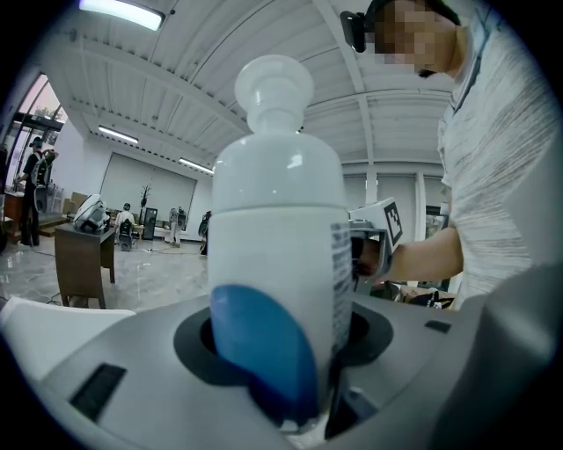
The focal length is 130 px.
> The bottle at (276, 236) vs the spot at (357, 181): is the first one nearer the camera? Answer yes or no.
Yes
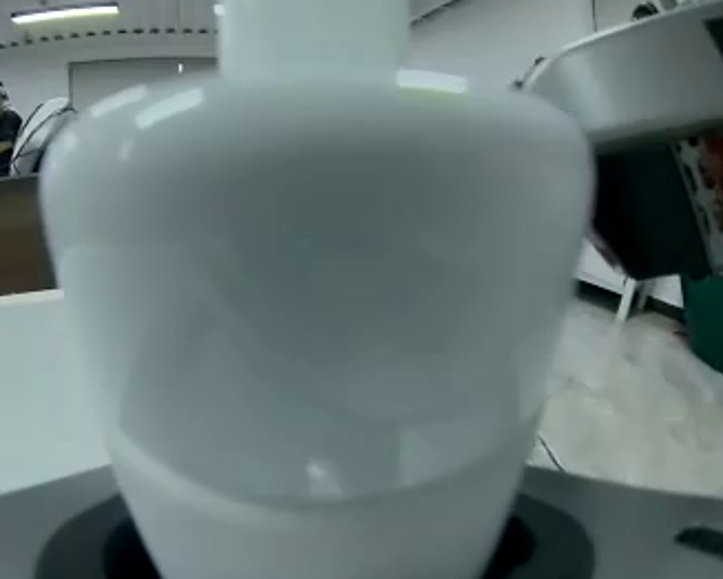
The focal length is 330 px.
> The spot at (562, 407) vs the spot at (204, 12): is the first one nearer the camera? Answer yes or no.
Yes
